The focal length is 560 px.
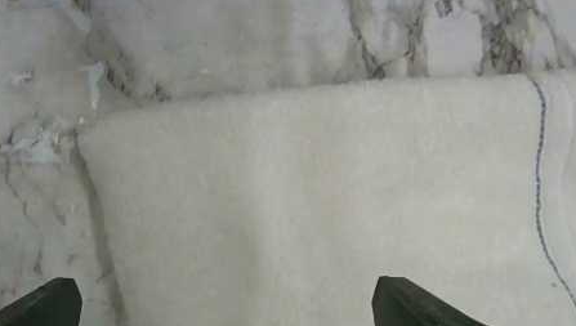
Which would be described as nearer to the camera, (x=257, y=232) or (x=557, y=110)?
(x=257, y=232)

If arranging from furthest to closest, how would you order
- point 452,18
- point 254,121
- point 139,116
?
1. point 452,18
2. point 254,121
3. point 139,116

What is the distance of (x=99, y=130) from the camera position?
0.186m

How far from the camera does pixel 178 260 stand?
0.627ft

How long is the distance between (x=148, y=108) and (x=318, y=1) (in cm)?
10.7

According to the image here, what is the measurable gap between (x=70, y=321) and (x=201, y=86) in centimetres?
11.7

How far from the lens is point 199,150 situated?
7.87 inches

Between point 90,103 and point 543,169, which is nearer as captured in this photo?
point 90,103

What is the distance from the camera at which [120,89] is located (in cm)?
20.9

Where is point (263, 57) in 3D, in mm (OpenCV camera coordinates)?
(-11, -44, 243)

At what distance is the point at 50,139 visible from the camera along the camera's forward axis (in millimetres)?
193

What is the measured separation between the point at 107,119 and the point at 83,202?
0.032m

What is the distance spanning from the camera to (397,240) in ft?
0.783

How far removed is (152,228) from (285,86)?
0.298 feet

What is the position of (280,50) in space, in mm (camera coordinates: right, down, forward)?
(-4, -48, 247)

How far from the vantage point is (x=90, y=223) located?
194 millimetres

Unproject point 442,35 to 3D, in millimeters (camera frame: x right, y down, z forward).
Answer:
(78, -64, 298)

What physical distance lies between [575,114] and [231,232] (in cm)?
18.7

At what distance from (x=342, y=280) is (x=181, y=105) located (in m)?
0.093

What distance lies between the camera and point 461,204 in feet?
0.852

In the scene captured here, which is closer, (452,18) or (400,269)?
(400,269)

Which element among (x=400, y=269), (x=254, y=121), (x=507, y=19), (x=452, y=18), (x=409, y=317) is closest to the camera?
(x=409, y=317)

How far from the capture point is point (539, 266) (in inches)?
10.82
